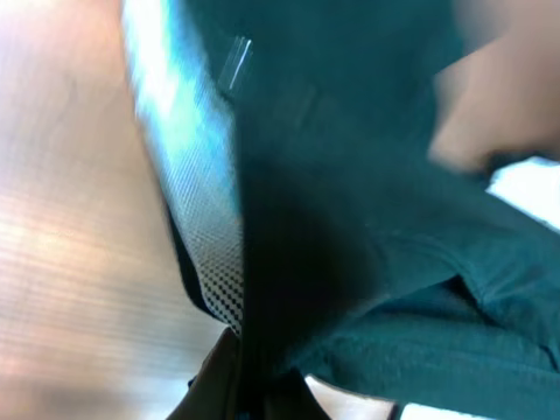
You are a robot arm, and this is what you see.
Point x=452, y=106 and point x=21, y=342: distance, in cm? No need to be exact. About 54cm.
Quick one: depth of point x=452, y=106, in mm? About 517mm.
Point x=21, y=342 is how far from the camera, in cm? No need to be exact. About 27cm.
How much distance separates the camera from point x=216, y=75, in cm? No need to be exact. About 31cm.
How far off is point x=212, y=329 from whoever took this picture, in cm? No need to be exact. About 37cm.
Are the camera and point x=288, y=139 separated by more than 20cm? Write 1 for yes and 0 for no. 1
